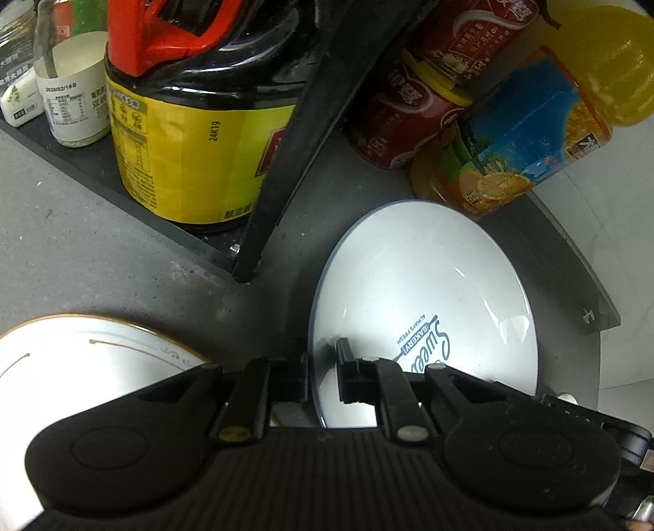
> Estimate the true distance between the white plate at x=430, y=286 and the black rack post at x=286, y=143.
155 mm
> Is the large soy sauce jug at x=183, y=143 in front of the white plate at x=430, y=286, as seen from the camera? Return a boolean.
true
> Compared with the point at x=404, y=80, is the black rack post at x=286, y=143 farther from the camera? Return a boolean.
false
